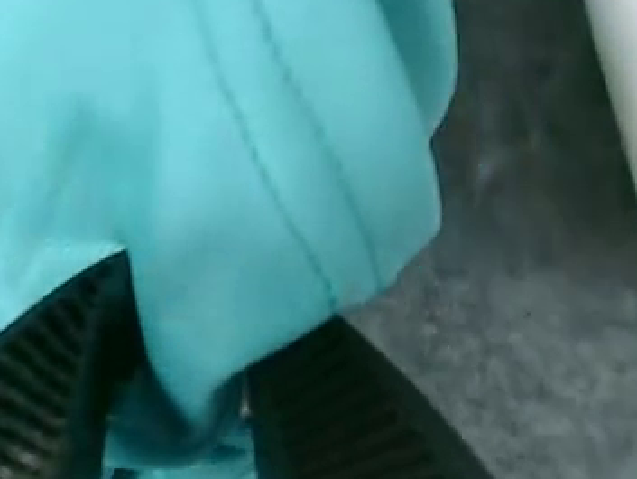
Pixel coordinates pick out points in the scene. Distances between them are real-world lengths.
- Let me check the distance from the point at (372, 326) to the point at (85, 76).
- 70 mm
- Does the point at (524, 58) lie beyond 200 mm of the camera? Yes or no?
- No
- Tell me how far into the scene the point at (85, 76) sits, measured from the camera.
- 139 mm
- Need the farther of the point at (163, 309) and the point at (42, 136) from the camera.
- The point at (42, 136)
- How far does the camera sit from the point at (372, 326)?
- 157 mm
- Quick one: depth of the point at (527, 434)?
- 155 mm
